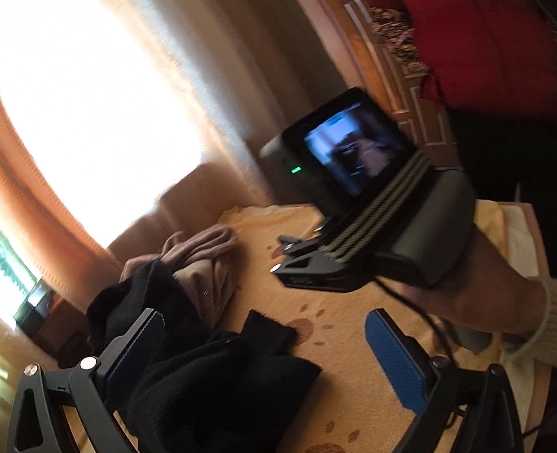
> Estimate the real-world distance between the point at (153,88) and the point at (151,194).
264 mm
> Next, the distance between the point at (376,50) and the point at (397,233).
1764 mm
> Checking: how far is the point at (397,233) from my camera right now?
114 mm
